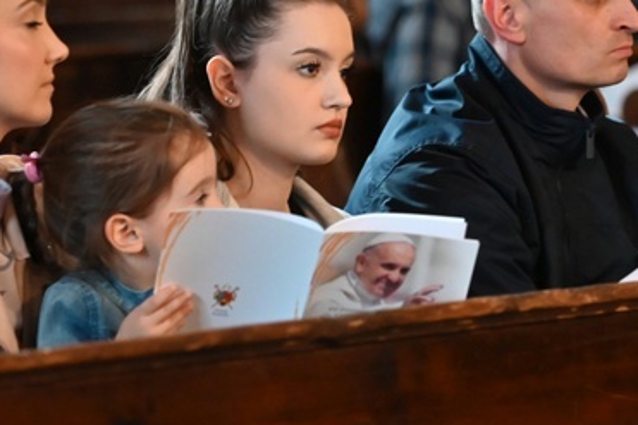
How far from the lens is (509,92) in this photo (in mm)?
6431

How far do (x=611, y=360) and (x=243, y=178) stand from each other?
122cm

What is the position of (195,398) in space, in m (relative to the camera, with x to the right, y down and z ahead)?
(-0.14, 0.21, 4.51)

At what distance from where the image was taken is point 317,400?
465cm

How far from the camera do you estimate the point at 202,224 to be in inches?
196

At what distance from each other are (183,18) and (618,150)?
80 cm

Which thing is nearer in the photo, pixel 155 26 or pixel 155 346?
pixel 155 346

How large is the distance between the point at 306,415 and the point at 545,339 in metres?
0.43

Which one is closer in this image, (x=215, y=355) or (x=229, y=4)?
(x=215, y=355)

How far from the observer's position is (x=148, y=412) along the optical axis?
14.6 feet

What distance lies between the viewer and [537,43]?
6492mm

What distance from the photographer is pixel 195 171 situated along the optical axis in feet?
18.4

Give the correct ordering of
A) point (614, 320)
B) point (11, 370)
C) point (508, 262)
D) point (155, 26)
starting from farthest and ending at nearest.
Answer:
point (155, 26) > point (508, 262) > point (614, 320) > point (11, 370)

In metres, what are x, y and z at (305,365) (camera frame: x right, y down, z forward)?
(-0.02, 0.18, 4.64)

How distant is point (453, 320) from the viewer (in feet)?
15.8

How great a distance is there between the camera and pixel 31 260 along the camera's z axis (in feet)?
19.2

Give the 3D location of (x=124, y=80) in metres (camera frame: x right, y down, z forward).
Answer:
(-0.53, -0.36, 11.07)

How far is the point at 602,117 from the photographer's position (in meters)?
6.63

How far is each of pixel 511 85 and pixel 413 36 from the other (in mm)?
3498

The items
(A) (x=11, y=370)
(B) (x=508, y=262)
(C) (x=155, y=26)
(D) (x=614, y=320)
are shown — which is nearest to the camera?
(A) (x=11, y=370)

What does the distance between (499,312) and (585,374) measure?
8.5 inches

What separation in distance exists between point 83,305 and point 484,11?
1442 millimetres

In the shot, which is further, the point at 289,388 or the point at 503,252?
the point at 503,252
